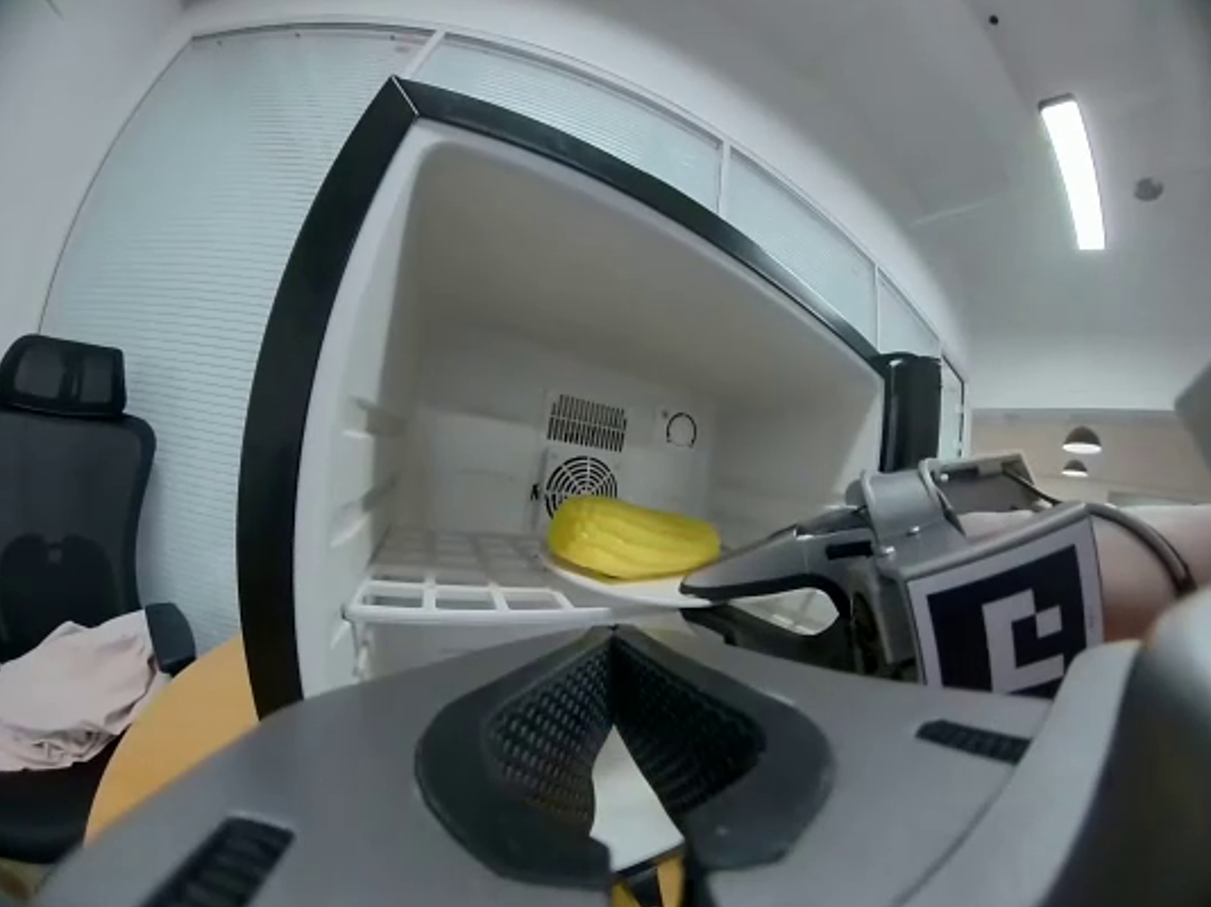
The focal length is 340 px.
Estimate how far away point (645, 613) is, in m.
0.178
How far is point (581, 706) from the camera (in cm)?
8.4
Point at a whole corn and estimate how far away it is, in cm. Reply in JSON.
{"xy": [615, 538], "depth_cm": 19.7}
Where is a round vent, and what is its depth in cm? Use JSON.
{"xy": [574, 477], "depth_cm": 33.7}
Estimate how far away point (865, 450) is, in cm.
25.8
